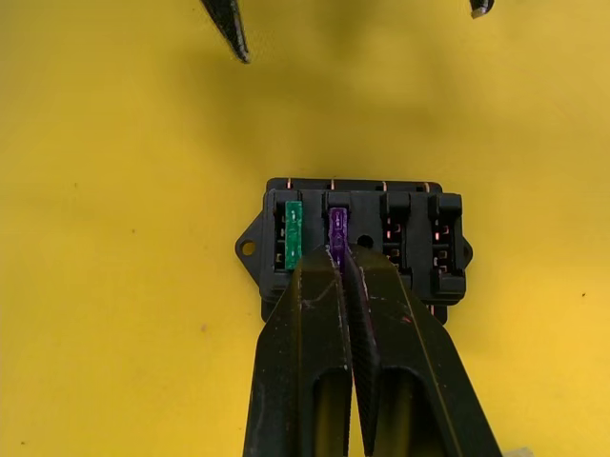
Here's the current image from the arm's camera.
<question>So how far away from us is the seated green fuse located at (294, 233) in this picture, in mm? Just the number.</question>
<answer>119</answer>
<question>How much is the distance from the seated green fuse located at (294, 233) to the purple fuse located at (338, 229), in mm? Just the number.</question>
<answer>15</answer>
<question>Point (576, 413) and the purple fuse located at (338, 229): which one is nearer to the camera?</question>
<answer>purple fuse located at (338, 229)</answer>
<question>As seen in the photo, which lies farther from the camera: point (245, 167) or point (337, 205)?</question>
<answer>point (245, 167)</answer>
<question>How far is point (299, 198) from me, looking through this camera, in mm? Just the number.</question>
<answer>123</answer>
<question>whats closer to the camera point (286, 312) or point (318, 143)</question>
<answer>point (286, 312)</answer>
